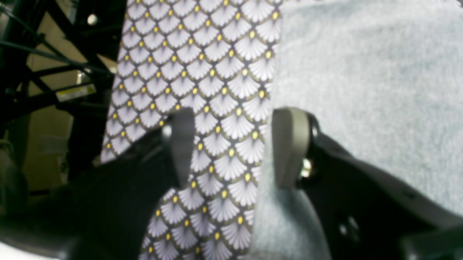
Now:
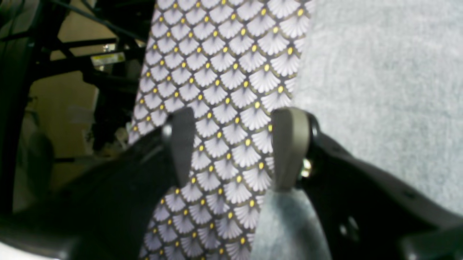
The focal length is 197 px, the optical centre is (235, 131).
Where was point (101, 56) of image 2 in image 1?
[69, 90]
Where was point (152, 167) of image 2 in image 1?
on the gripper
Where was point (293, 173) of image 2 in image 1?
on the gripper
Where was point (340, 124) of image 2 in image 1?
hidden
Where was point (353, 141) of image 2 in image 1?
hidden
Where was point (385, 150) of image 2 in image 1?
hidden
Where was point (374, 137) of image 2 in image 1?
hidden
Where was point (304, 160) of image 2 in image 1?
on the gripper
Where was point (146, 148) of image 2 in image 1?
on the gripper
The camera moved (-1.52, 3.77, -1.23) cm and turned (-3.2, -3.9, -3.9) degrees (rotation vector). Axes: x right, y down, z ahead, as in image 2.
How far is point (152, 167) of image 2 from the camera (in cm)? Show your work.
Same point in image 1: it moves with the camera, so can't triangulate
Depth by eye: about 7.8 cm
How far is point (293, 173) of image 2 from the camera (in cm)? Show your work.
Same point in image 1: it moves with the camera, so can't triangulate
Depth by eye: about 9.0 cm
